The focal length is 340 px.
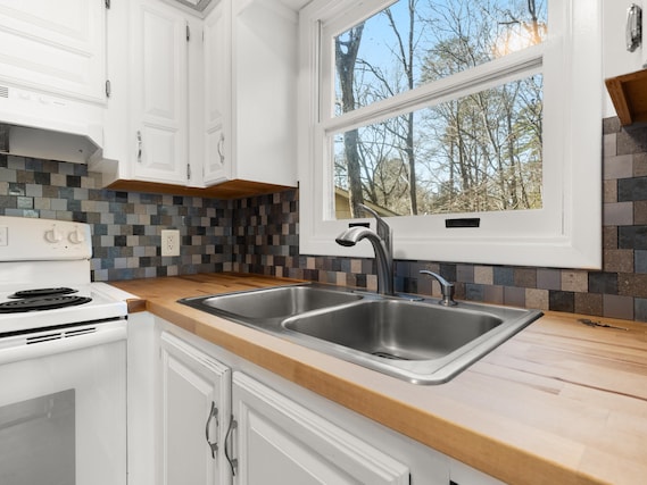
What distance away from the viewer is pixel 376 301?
1.10 metres

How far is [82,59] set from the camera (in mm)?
1346

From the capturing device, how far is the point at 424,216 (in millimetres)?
1232

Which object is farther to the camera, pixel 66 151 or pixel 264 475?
pixel 66 151

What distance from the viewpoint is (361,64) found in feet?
5.11

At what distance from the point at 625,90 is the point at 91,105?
169cm

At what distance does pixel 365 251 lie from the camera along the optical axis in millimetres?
1385

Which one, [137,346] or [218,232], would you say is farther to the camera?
[218,232]

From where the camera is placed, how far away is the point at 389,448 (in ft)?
1.57

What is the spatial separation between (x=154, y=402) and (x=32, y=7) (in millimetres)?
1492

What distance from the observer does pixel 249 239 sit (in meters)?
2.03

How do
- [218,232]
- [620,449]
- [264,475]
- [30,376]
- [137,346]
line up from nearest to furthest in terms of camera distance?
1. [620,449]
2. [264,475]
3. [30,376]
4. [137,346]
5. [218,232]

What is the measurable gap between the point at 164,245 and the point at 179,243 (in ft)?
0.27

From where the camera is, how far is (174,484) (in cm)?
106

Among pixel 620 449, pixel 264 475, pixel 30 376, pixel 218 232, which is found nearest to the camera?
pixel 620 449

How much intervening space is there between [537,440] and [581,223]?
733 millimetres

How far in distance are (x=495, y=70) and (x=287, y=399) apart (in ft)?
3.68

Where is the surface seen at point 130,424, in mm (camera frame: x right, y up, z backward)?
(-638, -600, -1127)

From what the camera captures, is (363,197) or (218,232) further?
(218,232)

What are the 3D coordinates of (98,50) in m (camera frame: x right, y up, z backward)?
(-0.91, 0.78, -1.38)

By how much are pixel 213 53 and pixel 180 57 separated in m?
0.16

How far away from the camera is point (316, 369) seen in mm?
555

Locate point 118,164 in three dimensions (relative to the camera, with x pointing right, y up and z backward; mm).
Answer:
(-861, 330, -1437)
